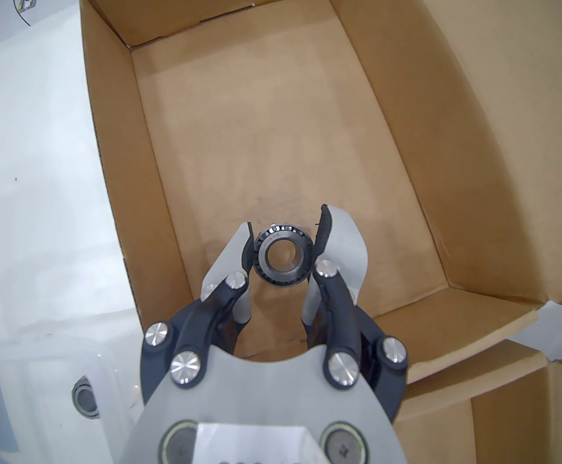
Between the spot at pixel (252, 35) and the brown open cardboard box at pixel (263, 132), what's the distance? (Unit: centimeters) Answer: 9.7
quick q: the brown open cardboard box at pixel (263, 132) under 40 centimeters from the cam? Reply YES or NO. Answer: YES
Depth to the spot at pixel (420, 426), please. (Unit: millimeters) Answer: 150
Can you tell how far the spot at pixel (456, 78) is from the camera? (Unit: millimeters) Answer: 111
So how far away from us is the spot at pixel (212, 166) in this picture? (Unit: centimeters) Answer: 17.6
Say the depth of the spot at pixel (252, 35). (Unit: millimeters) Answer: 184
